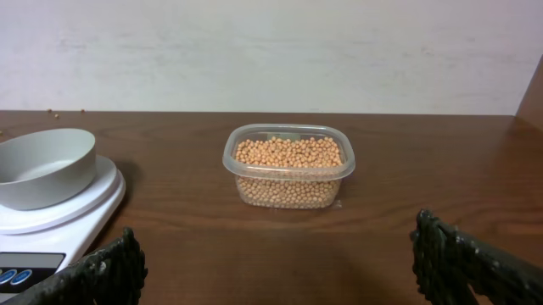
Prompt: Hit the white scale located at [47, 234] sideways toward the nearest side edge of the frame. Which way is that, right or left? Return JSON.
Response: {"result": "left"}

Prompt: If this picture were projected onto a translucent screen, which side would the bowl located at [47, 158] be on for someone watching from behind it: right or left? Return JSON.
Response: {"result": "right"}

